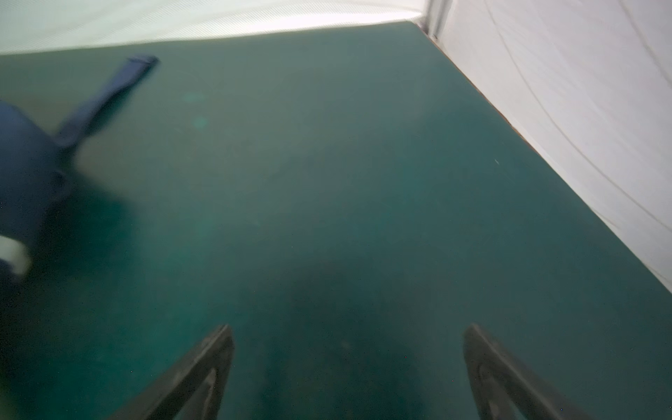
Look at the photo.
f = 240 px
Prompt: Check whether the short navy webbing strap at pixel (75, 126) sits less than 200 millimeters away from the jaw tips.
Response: nope

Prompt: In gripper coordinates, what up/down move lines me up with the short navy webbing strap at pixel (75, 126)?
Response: up by 49 millimeters

